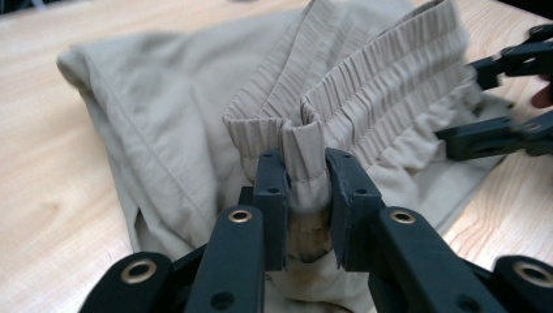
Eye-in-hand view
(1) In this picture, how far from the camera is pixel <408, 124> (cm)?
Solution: 18.3 centimeters.
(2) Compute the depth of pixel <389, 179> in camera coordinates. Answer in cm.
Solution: 16.4 centimeters.
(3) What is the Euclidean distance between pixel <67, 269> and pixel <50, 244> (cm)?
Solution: 1.8 centimeters.
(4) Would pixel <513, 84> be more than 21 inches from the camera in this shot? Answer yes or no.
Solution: No.
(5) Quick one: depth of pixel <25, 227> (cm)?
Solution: 14.8 centimeters.
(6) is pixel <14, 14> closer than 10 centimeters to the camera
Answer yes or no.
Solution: No.
